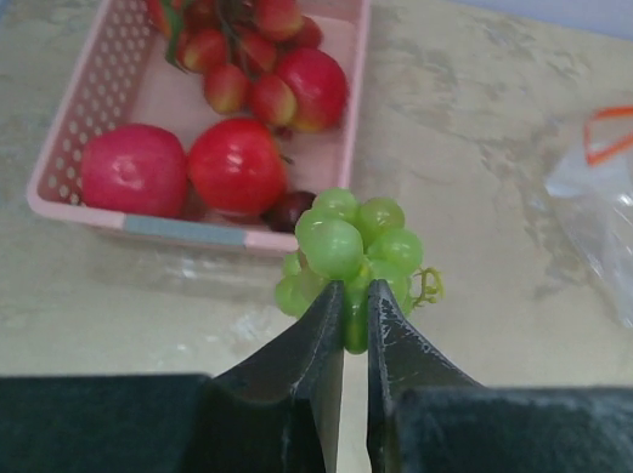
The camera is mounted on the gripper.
At what distance from the camera does the round fruit near column 236, row 163 appear (inches)? Leave out the unit.
13.8
In the real world, how wide is the round fruit near column 236, row 163 (inches)? Leave out the unit.
2.7
